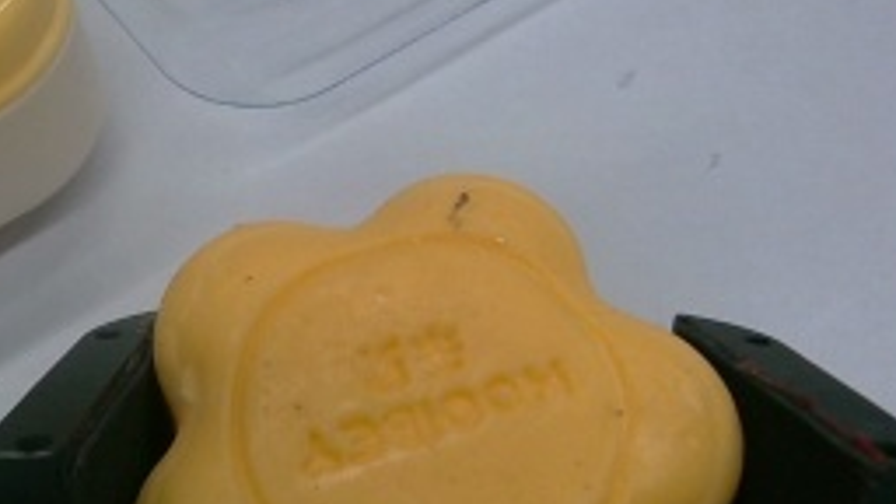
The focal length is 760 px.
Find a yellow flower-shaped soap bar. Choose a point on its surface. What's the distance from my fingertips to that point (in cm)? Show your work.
Where the fingertips would meet: pixel (411, 373), depth ≈ 11.4 cm
Yellow flower-shaped soap bar: pixel (446, 470), depth ≈ 6.1 cm
Ahead = object depth - fingertip depth = 6.1 - 11.4 = -5.3 cm
Right of the fingertips ≈ -0.2 cm
Down from the fingertips ≈ 0.4 cm
Total distance = sqrt(ahead^2 + right^2 + down^2) = sqrt((-5.3)^2 + (-0.2)^2 + 0.4^2) = 5.3 cm
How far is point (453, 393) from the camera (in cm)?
6.3
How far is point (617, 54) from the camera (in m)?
0.14
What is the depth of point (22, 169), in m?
0.11
